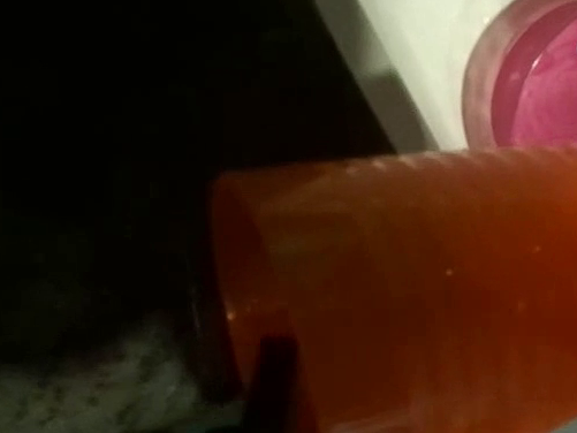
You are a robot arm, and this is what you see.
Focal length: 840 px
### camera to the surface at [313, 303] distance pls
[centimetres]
13.5 centimetres

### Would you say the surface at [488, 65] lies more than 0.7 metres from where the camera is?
No

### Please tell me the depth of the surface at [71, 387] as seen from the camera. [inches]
8.2 inches

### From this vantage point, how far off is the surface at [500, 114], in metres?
0.420 metres

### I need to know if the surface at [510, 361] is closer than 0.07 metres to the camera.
No

